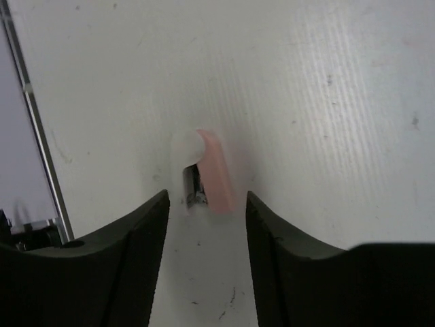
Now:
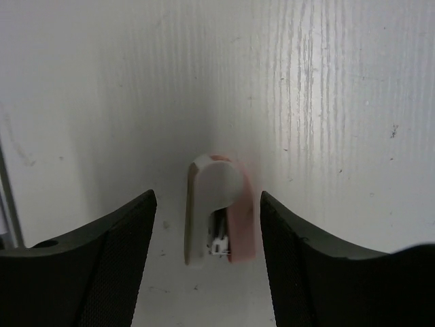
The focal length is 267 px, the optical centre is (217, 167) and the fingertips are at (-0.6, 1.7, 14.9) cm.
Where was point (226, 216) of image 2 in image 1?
[198, 171]
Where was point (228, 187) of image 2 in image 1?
[193, 149]
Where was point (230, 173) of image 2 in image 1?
[193, 138]
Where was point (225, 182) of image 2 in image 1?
[191, 144]
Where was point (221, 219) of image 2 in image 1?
[197, 176]
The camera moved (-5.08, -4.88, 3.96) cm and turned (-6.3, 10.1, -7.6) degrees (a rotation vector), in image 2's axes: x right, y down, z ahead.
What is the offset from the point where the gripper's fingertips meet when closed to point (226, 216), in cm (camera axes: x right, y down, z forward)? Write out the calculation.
Same point in image 1: (198, 171)
Lens distortion: small
With the camera's turn undone = (198, 171) rotated by (6.3, -10.1, 7.6) degrees = (151, 135)
Shift in y = 135 - 216 = -81 px
Pixels from centre = 135 - 167 = -32 px
Depth = (focal length * move down - pixels from centre * move ahead) / shift = (267 * (-4.88) - (-32) * 3.96) / (-81) = (-1302.96 - (-126.72)) / (-81) = -1176.24 / (-81) = 14.5 cm
Right of the camera = (x - centre x) * depth / focal length = (226 - 217) * 14.5 / 267 = 0.5 cm
Down from the camera = (y - centre y) * depth / focal length = (216 - 167) * 14.5 / 267 = 2.7 cm
Offset = (right, down, depth) - fingertips = (0.5, 2.7, 14.5) - (-0.6, 1.7, 14.9) = (1.1, 1.0, -0.4) cm
Between the fingers? yes
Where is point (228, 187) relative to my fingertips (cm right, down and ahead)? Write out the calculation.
Same point in image 1: (193, 149)
Lens distortion: small
With the camera's turn undone = (193, 149) rotated by (6.3, -10.1, 7.6) degrees = (148, 112)
Shift in x = 148 - 228 = -80 px
Pixels from centre = 148 - 217 = -69 px
Depth = (focal length * move right - pixels from centre * move ahead) / shift = (267 * (-5.08) - (-69) * 3.96) / (-80) = (-1356.36 - (-273.24)) / (-80) = -1083.12 / (-80) = 13.5 cm
Right of the camera = (x - centre x) * depth / focal length = (228 - 217) * 13.5 / 267 = 0.6 cm
Down from the camera = (y - centre y) * depth / focal length = (187 - 167) * 13.5 / 267 = 1.0 cm
Offset = (right, down, depth) - fingertips = (0.6, 1.0, 13.5) - (-0.6, 1.7, 14.9) = (1.2, -0.7, -1.4) cm
Between the fingers? maybe
